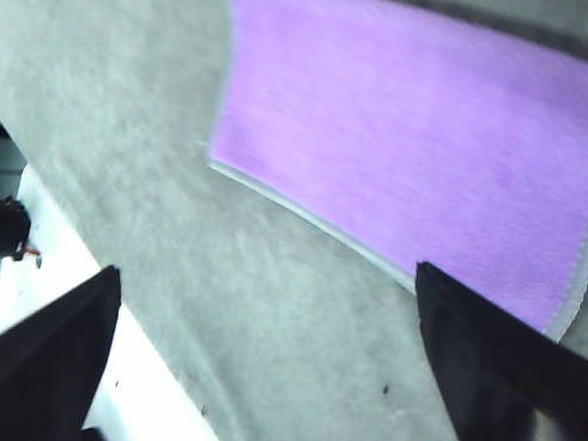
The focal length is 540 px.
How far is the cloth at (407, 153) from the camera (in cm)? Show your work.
True span ≈ 12.1 cm
Edges: (370, 258), (455, 19)
Span in pixels = √((455 - 370)² + (258 - 19)²) = 254 px
Distance = focal length × true span / span in pixels = 540 × 12.1 / 254 = 25.7 cm
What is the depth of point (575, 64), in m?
0.200
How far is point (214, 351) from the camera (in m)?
0.373
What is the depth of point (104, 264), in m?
0.495
